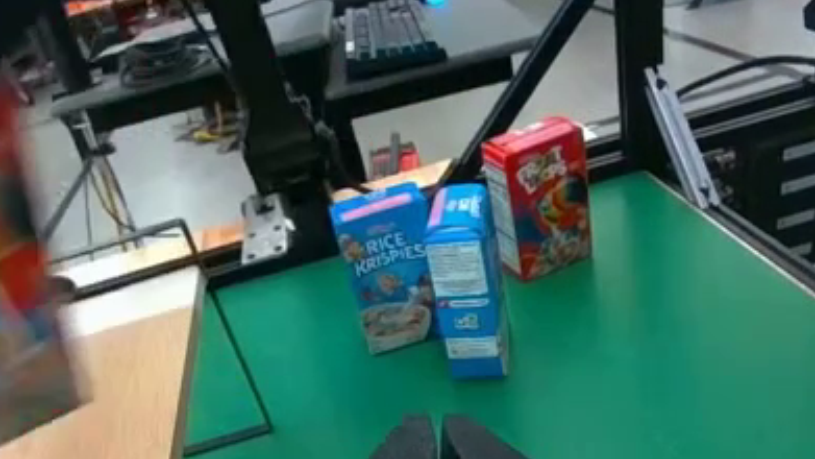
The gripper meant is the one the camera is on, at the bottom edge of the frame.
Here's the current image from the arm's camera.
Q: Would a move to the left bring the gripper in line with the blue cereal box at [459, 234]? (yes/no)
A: No.
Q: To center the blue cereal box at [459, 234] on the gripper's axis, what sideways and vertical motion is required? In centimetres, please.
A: The alignment correction needed for the blue cereal box at [459, 234] in gripper coordinates is 4.4 centimeters right and 4.0 centimeters down.
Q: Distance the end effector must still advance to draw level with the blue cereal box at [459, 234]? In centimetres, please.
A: The blue cereal box at [459, 234] is 33.7 centimeters ahead.
